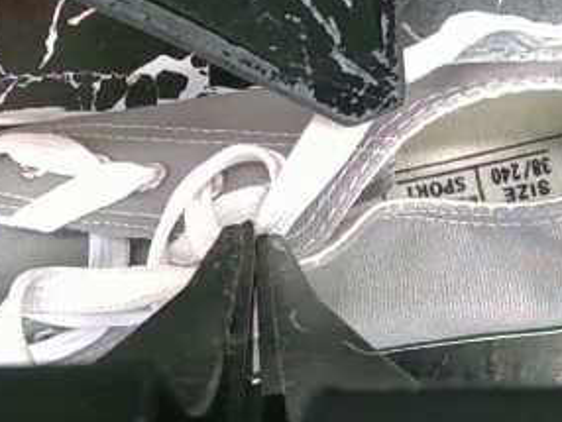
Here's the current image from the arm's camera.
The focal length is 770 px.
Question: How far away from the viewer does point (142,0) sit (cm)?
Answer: around 9.8 cm

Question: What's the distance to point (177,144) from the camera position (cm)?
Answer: around 17.6 cm

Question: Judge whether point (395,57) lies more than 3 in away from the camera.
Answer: yes

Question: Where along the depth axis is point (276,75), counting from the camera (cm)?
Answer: around 11.5 cm

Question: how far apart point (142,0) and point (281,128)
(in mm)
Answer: around 73 mm

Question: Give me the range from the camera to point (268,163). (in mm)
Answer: around 157 mm

